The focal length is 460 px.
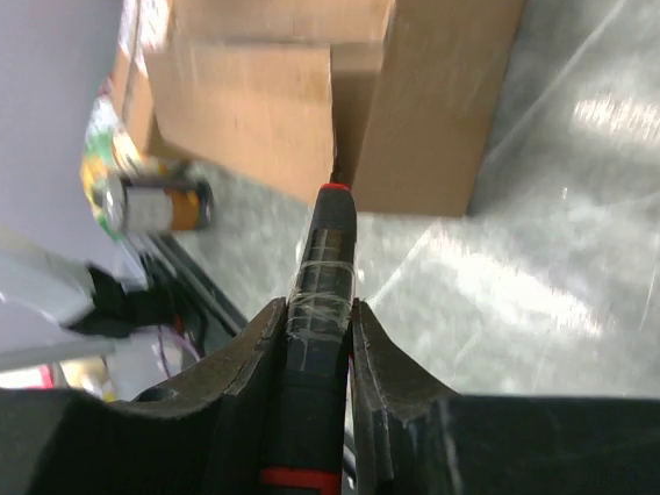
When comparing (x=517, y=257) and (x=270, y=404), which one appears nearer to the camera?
(x=270, y=404)

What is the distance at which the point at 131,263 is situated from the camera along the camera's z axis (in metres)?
0.82

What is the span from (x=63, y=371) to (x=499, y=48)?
1.05 metres

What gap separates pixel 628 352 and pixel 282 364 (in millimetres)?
201

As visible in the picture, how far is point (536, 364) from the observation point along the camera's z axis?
266 mm

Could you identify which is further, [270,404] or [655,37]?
[655,37]

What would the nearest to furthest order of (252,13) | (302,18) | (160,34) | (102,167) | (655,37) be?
(655,37) < (302,18) < (252,13) < (160,34) < (102,167)

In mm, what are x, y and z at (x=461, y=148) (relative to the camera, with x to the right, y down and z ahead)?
(77, -58, 266)

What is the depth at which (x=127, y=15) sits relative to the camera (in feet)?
1.67

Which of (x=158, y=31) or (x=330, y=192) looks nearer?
(x=330, y=192)

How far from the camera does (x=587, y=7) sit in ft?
0.79

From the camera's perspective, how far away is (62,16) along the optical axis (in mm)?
693

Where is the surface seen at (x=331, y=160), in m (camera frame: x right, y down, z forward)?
(0.001, -0.043, 0.228)

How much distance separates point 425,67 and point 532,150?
0.281 feet

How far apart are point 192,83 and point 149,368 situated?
22.12 inches

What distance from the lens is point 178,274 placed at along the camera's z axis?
0.67 m

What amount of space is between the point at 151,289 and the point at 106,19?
44.4 centimetres

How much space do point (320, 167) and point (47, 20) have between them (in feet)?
2.21

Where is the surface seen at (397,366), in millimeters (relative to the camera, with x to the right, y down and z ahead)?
(14, 24, 92)

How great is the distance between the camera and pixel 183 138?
1.266ft

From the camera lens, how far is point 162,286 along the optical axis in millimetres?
665

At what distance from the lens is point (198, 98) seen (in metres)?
0.36

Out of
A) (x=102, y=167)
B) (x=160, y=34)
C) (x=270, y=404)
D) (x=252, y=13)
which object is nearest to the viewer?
(x=270, y=404)
